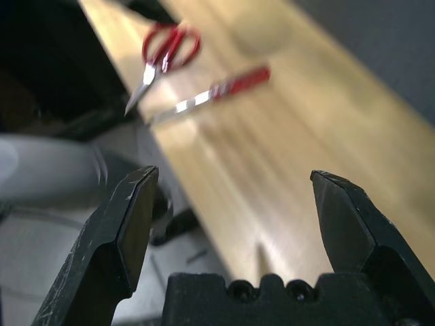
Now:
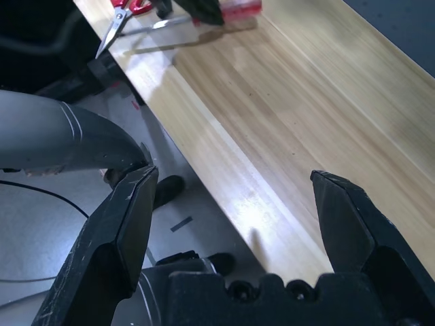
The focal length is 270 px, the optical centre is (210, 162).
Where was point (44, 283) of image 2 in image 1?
hidden
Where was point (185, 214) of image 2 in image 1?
[200, 246]
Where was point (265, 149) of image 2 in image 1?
[275, 212]
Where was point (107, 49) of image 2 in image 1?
[136, 104]
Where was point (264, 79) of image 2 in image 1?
[278, 141]
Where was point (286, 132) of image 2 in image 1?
[297, 196]
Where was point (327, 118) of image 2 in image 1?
hidden
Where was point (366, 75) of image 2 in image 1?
[381, 143]
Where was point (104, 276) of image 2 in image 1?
on the gripper
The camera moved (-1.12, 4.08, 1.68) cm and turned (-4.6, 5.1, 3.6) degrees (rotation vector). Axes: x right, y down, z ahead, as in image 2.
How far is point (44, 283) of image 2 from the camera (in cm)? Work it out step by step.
Match in image 1: hidden, so can't triangulate
Depth by eye ≈ 86.0 cm
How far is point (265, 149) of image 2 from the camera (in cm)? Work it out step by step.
Match in image 1: (275, 212)
Lens distortion: small
Without the rotation = (275, 212) rotated by (4.6, -5.1, -3.6) degrees = (252, 186)
Parallax in y = 186 - 149 = 37 px
Pixels from centre = 186 - 162 = 24 px
Depth = (focal length · move down - pixels from centre · move ahead) / parallax = (270 · 4.08 - 24 · 1.68) / 37 = (1101.6 - 40.32) / 37 = 1061.28 / 37 = 28.7 cm
